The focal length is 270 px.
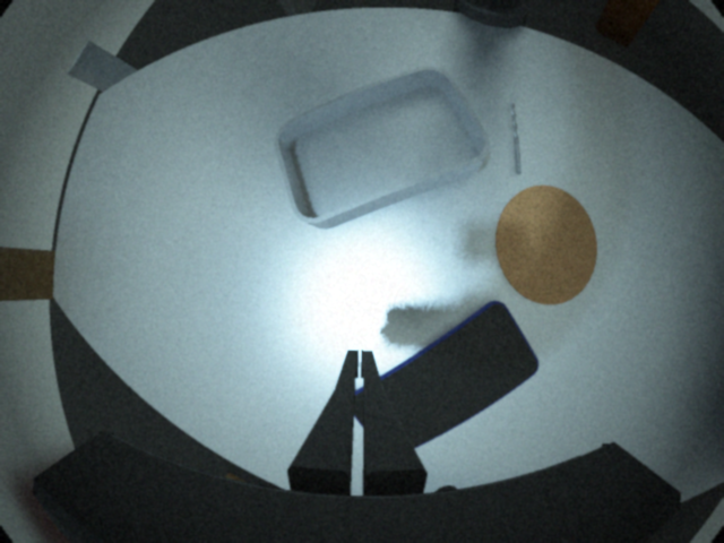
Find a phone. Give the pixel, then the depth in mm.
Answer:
(457, 375), 188 mm

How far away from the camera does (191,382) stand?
0.254m

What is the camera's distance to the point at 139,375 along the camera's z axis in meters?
0.280

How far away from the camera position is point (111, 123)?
332 mm

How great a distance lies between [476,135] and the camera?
0.179 m

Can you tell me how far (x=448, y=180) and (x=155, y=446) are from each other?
8.105 ft

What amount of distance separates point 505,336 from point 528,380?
0.163 feet

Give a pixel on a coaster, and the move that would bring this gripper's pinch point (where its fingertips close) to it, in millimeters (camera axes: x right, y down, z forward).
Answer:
(545,244), offset (143, -70, 16)

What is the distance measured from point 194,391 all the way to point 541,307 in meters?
0.358

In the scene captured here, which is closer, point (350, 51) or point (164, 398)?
point (350, 51)

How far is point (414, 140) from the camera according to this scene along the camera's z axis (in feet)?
0.667

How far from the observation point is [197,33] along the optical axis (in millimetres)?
1407

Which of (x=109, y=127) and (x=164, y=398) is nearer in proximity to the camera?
(x=164, y=398)

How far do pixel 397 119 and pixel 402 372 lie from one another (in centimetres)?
20.5

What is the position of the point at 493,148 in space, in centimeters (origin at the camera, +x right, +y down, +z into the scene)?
(10.8, -10.1, 19.2)

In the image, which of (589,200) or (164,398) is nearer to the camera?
(589,200)

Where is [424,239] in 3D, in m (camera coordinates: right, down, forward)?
(0.048, -0.024, 0.204)

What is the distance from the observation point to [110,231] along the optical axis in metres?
0.303

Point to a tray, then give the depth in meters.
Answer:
(379, 146), 0.210 meters

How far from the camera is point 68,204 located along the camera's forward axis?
0.374m
